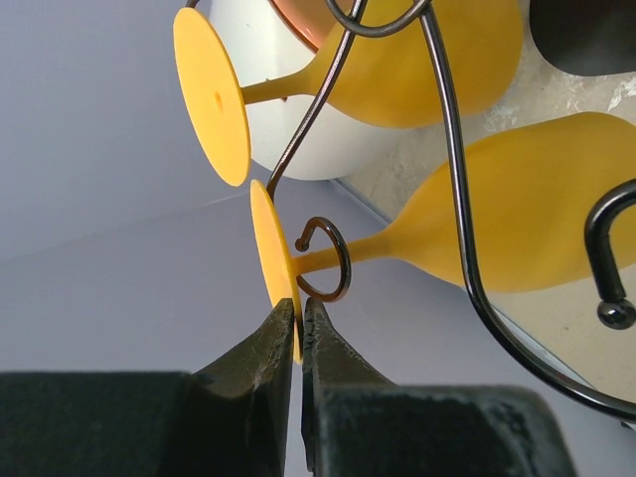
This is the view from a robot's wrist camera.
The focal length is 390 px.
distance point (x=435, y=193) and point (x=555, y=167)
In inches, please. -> 1.8 in
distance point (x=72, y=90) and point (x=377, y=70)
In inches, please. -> 18.0 in
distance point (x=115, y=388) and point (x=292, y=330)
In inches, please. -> 3.2 in
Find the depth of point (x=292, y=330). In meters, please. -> 0.114 m
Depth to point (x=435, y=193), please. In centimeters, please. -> 15.8 cm
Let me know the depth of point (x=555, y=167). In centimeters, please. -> 14.9 cm
